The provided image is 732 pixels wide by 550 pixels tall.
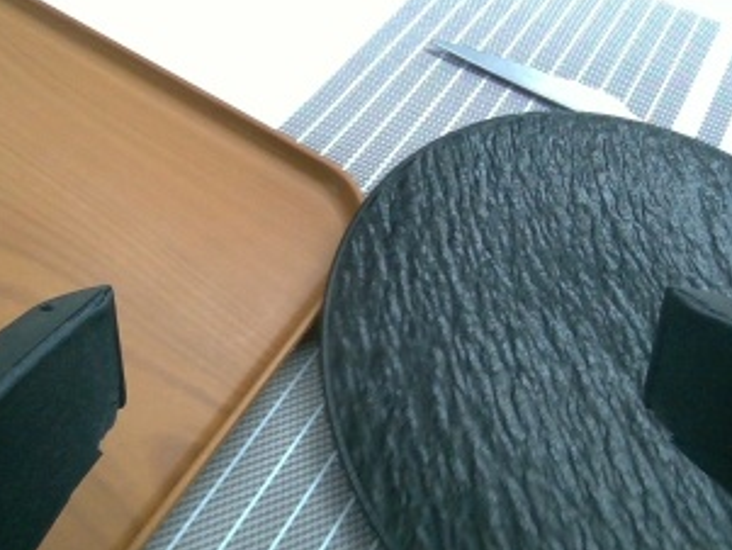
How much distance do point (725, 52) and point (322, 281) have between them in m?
0.262

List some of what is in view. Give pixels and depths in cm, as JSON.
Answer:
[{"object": "knife", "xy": [536, 81], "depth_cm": 26.8}, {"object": "tray", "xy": [1, 161], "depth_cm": 21.3}, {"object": "plate", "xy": [548, 307], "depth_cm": 19.7}]

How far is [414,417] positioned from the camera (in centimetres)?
16.8

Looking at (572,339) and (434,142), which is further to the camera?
(434,142)

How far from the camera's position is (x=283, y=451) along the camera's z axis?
17.4cm

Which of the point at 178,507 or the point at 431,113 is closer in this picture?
the point at 178,507

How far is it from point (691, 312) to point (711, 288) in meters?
0.148

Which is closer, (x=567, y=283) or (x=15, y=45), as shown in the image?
(x=567, y=283)

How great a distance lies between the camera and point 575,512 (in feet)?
0.537

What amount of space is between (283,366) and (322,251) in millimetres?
48

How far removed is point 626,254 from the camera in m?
0.211

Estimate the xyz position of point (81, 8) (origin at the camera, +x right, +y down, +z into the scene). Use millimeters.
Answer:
(-149, -140, 265)

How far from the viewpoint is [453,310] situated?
18.9cm

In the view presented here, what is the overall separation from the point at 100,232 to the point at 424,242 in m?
0.127

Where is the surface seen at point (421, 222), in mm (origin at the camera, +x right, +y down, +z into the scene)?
(21, -20, 201)

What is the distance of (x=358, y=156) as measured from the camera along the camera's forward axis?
23.5 cm

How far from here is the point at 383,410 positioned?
0.166 metres

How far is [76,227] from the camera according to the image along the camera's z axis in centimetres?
20.3
